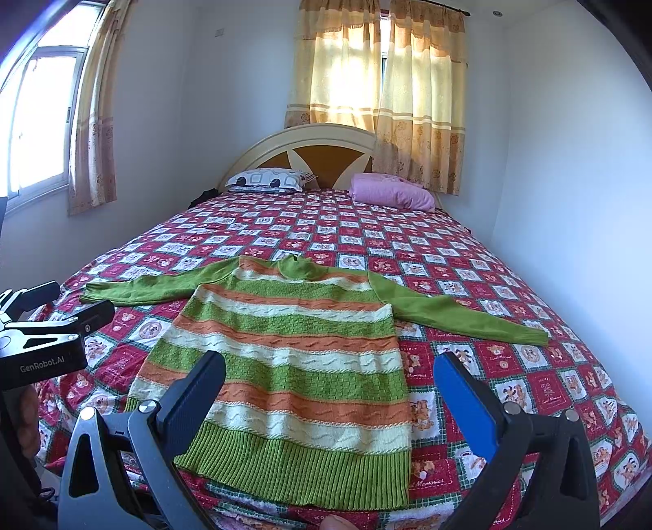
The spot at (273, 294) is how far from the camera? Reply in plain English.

Measured from the camera, the spot at (273, 294) is 0.52 m away.

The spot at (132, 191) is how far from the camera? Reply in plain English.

Measured from the camera, the spot at (132, 191) is 1.37 m away.

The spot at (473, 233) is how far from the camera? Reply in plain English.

Measured from the camera, the spot at (473, 233) is 2.06 m away.

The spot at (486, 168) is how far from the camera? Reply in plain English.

Measured from the camera, the spot at (486, 168) is 1.78 m away.

